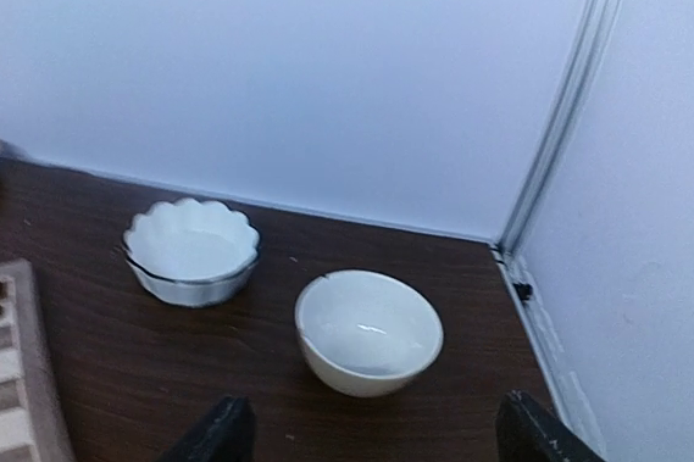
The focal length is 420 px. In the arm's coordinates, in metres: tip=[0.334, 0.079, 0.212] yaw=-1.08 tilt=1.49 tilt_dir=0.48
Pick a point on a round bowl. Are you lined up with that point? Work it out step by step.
Round bowl: pixel (370, 332)
Going straight down, the gripper lands: below the picture
Error right in the picture ≈ 0.034 m
Error up in the picture ≈ 0.208 m
Picture right, in the arm's axes = (cos(yaw), sin(yaw)) = (cos(-1.08), sin(-1.08)) = (0.471, -0.882)
Picture up, in the arm's axes = (-sin(yaw), cos(yaw)) = (0.882, 0.471)
Move = error right × picture right + error up × picture up = 0.034 × (0.471, -0.882) + 0.208 × (0.882, 0.471) = (0.199, 0.068) m
Target = tip + move = (0.334, 0.079) + (0.199, 0.068) = (0.533, 0.147) m
Distance to move = √(0.199² + 0.068²) = 0.210 m
Lined up (within 0.02 m)? 0.210 ≥ 0.02, so no
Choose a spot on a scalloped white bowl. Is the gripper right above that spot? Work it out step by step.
Scalloped white bowl: pixel (190, 250)
Going straight down, the gripper lands: below the picture
Error right in the picture ≈ -0.162 m
Error up in the picture ≈ 0.285 m
Picture right, in the arm's axes = (cos(yaw), sin(yaw)) = (cos(-1.08), sin(-1.08)) = (0.471, -0.882)
Picture up, in the arm's axes = (-sin(yaw), cos(yaw)) = (0.882, 0.471)
Move = error right × picture right + error up × picture up = -0.162 × (0.471, -0.882) + 0.285 × (0.882, 0.471) = (0.175, 0.277) m
Target = tip + move = (0.334, 0.079) + (0.175, 0.277) = (0.509, 0.356) m
Distance to move = √(0.175² + 0.277²) = 0.328 m
Lined up (within 0.02 m)? 0.328 ≥ 0.02, so no
